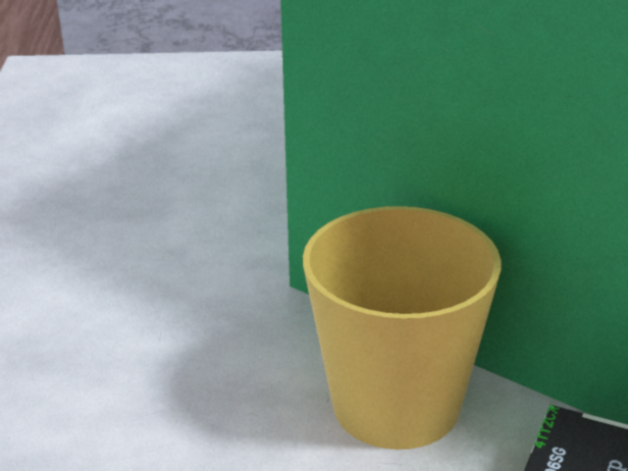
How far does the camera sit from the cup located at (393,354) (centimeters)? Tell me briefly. Approximately 49.9 centimetres.
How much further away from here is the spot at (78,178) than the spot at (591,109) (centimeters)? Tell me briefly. Roughly 28.2 centimetres.
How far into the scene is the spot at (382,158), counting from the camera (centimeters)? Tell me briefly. Maybe 56.8 centimetres.
